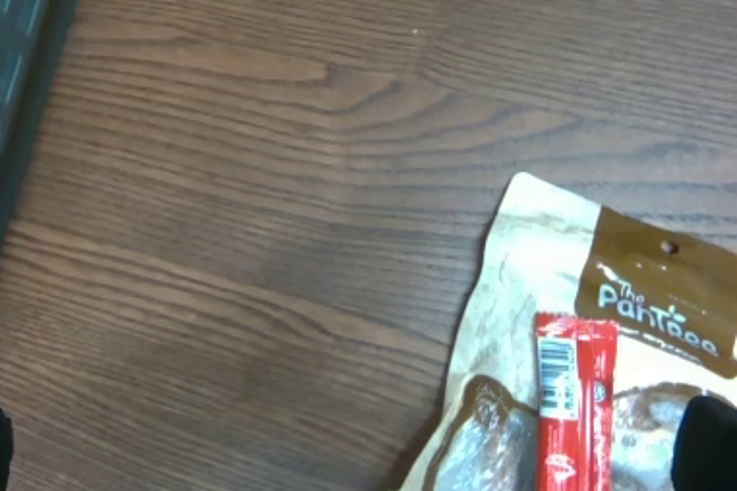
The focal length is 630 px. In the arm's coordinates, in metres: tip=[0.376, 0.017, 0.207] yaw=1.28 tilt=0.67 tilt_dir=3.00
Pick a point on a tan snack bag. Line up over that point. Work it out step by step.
Tan snack bag: at (728, 331)
Spot straight below the gripper: (384, 372)
Gap right in the image ≈ 0.150 m
Gap up in the image ≈ 0.019 m
Image right, in the arm's axes = (cos(yaw), sin(yaw)) = (cos(1.28), sin(1.28)) = (0.287, 0.958)
Image up, in the arm's axes = (-sin(yaw), cos(yaw)) = (-0.958, 0.287)
Move = gap right × image right + gap up × image up = 0.150 × (0.287, 0.958) + 0.019 × (-0.958, 0.287) = (0.025, 0.149) m
Target = tip + move = (0.376, 0.017) + (0.025, 0.149) = (0.401, 0.166) m
Length of the move = √(0.025² + 0.149²) = 0.151 m
Lined up before the move (within 0.02 m)? 0.151 ≥ 0.02, so no
